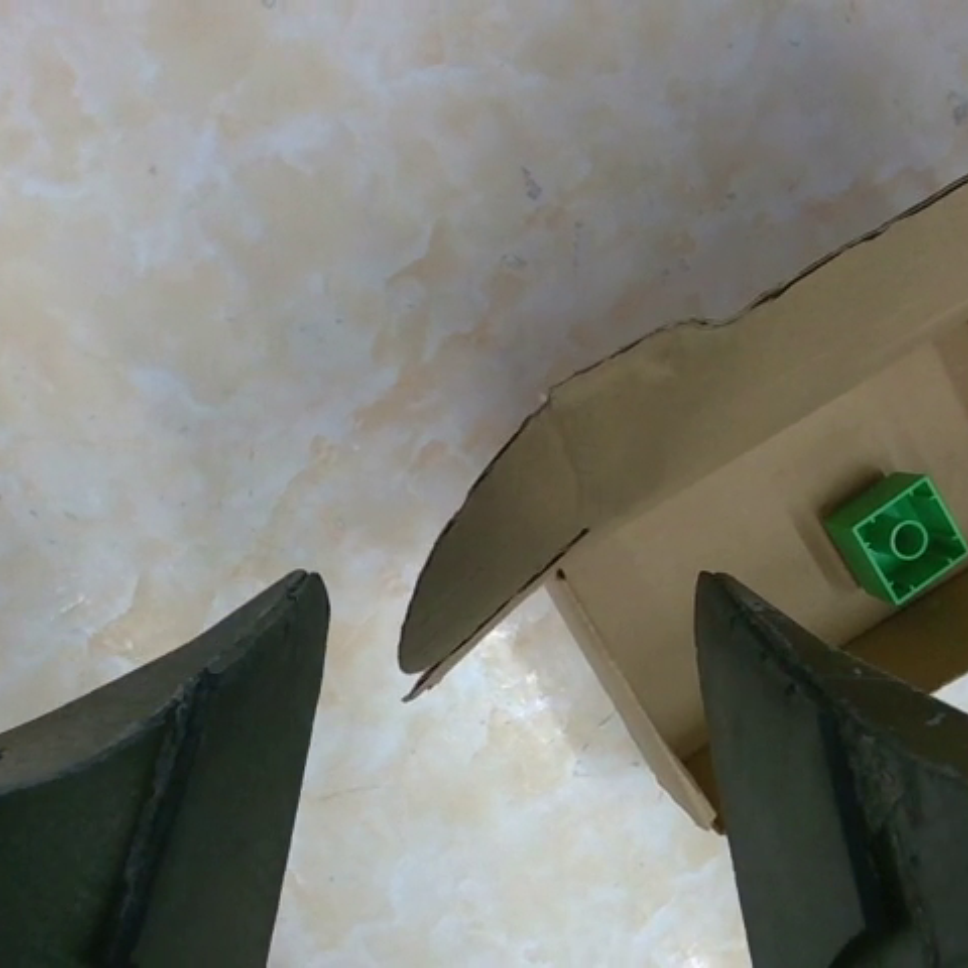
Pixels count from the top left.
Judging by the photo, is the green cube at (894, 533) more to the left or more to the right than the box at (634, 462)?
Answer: right
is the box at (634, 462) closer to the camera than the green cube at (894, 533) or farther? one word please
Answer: closer
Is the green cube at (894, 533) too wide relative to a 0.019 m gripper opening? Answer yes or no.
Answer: Yes.
